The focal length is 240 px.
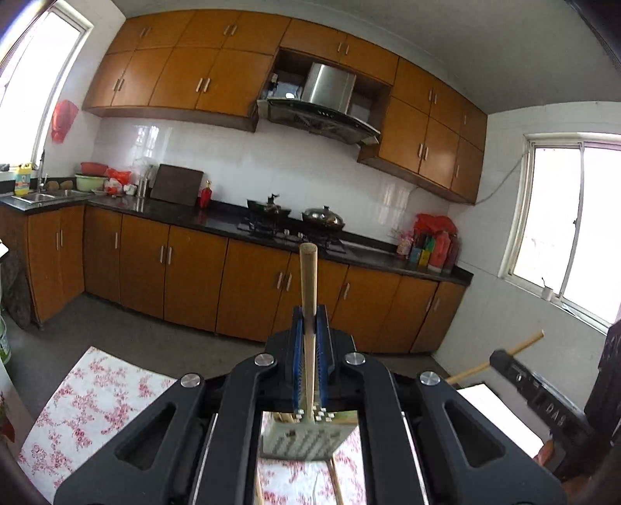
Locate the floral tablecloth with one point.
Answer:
(97, 392)

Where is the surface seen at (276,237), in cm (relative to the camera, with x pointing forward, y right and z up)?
(145.5, -20.1, 9.3)

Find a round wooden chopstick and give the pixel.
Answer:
(309,279)

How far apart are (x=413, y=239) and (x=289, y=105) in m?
1.526

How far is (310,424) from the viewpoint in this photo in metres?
0.264

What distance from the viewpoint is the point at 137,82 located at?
3.541ft

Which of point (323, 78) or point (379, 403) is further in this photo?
point (323, 78)

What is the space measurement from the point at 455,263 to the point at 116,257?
8.977 ft

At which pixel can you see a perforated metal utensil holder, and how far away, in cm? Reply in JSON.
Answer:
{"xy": [307, 439], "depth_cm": 28.0}

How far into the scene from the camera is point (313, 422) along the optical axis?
266 millimetres

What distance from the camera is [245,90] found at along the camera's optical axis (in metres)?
1.274

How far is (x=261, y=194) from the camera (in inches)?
71.88

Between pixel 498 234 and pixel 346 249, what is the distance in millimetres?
1295

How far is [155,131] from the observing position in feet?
5.034

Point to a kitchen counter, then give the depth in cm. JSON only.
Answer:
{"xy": [217, 223], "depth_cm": 141.8}

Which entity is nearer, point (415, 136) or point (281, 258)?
point (281, 258)

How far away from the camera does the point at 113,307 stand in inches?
50.81

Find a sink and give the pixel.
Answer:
(39,196)

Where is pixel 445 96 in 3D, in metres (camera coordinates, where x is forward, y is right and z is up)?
(1.493, 1.166, 1.339)

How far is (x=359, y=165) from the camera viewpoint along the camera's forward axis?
190.7 cm

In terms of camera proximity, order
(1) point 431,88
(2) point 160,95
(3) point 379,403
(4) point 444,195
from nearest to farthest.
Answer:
(3) point 379,403, (2) point 160,95, (1) point 431,88, (4) point 444,195

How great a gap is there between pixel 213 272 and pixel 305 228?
71.3cm
